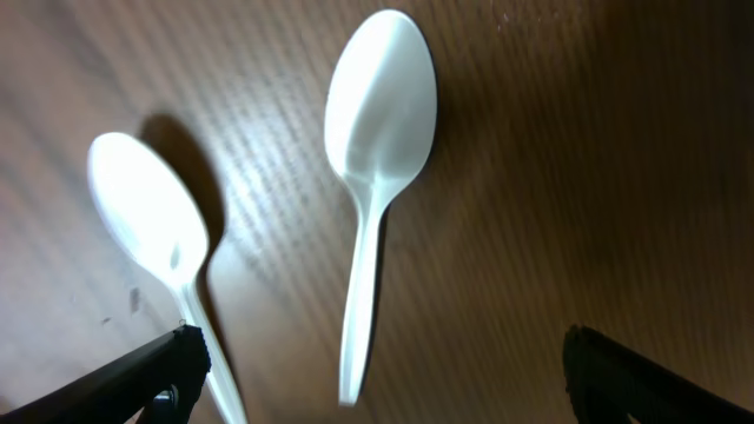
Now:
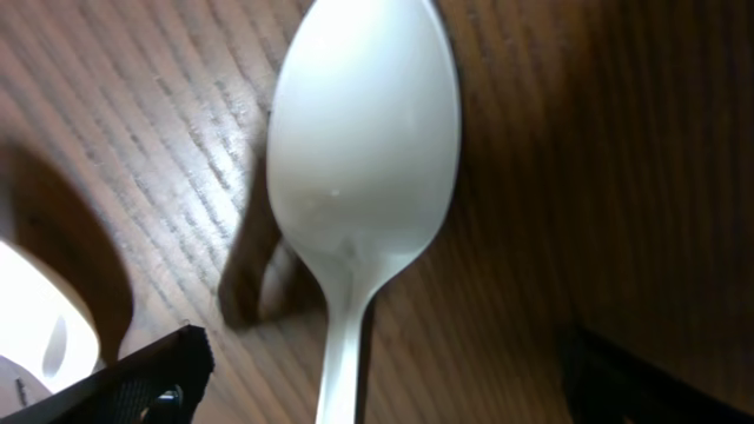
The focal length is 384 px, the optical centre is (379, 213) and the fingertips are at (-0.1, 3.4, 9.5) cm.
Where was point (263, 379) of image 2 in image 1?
[309, 281]
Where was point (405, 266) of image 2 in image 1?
[403, 189]
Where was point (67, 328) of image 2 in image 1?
[180, 243]
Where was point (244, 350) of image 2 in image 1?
[297, 258]
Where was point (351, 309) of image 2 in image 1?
[371, 222]
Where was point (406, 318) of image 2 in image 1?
[407, 230]
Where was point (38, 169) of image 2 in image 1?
[175, 130]
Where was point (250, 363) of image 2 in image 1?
[300, 268]
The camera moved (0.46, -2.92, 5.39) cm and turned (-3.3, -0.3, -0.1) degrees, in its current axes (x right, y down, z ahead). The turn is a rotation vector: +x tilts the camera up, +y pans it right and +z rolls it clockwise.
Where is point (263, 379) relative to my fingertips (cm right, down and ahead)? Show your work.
In image 1: (309, 281)
Lens distortion: small
With the camera's turn undone = (309, 281) rotated by (3.3, 0.3, 0.1) degrees = (312, 258)
Shift in y = 258 - 379 = -121 px
Pixels from centre = 258 - 213 = 45 px
Depth = (focal length * move down - pixels from centre * move ahead) / shift = (384 * (-2.92) - 45 * 5.39) / (-121) = (-1121.28 - 242.55) / (-121) = -1363.83 / (-121) = 11.3 cm
Right of the camera = (x - centre x) * depth / focal length = (263 - 379) * 11.3 / 384 = -3.4 cm
Down from the camera = (y - centre y) * depth / focal length = (379 - 213) * 11.3 / 384 = 4.9 cm
From the fingertips = (right, down, depth) - fingertips = (-3.4, 4.9, 11.3) - (-0.1, 3.4, 9.5) = (-3.3, 1.5, 1.8) cm
Would closing now pinch that exact spot? no
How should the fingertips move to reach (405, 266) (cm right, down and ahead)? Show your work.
In image 1: (403, 189)
Lens distortion: small
With the camera's turn undone = (403, 189) rotated by (3.3, 0.3, 0.1) degrees = (405, 167)
Shift in y = 167 - 266 = -99 px
Pixels from centre = 167 - 213 = -46 px
Depth = (focal length * move down - pixels from centre * move ahead) / shift = (384 * (-2.92) - (-46) * 5.39) / (-99) = (-1121.28 - (-247.94)) / (-99) = -873.34 / (-99) = 8.8 cm
Right of the camera = (x - centre x) * depth / focal length = (405 - 379) * 8.8 / 384 = 0.6 cm
Down from the camera = (y - centre y) * depth / focal length = (266 - 213) * 8.8 / 384 = 1.2 cm
From the fingertips = (right, down, depth) - fingertips = (0.6, 1.2, 8.8) - (-0.1, 3.4, 9.5) = (0.7, -2.2, -0.7) cm
Would closing now pinch that exact spot? no
